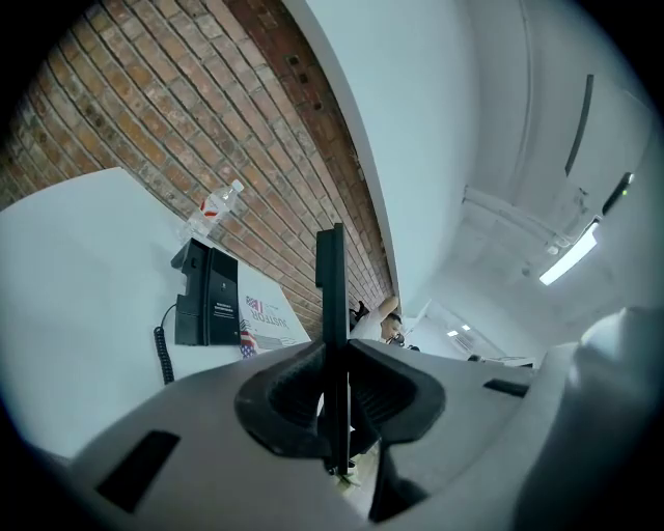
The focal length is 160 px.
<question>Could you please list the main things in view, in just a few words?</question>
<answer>Gripper, telephone, plastic bottle, printed sign, white table, brick wall, person, ceiling light</answer>
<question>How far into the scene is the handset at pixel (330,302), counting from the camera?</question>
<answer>Around 0.105 m</answer>
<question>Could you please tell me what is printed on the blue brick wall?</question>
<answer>The brick wall is actually reddish-brown rather than blue, and I can't see anything printed on it.</answer>
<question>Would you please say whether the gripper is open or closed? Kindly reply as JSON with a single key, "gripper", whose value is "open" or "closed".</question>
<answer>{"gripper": "closed"}</answer>
